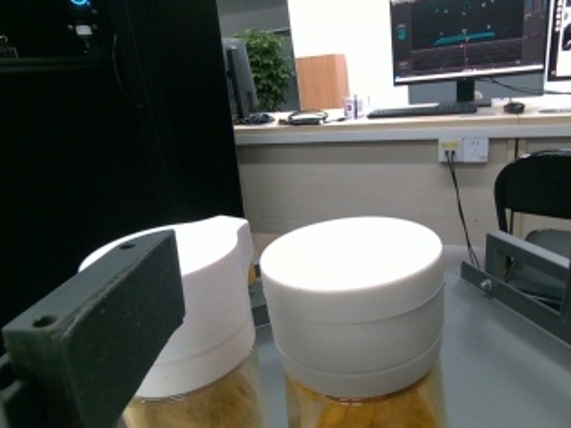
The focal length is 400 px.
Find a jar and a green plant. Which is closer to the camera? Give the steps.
Jar: pixel (198, 394), depth ≈ 15.8 cm
Green plant: pixel (269, 64), depth ≈ 386.2 cm
Compare the depths: 15.8 < 386.2
Answer: jar
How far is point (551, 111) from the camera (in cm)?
135.8
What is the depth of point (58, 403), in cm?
5.8
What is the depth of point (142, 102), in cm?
136.6
